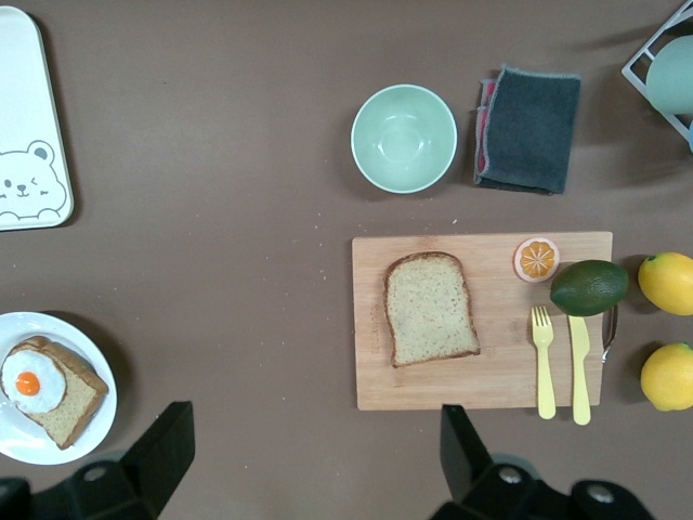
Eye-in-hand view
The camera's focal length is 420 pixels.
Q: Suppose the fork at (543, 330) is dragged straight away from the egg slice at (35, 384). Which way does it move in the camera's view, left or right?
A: right
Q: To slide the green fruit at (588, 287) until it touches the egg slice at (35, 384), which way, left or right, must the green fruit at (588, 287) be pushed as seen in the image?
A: left
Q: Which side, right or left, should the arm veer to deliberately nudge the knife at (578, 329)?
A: right
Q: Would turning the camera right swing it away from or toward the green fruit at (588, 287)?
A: toward
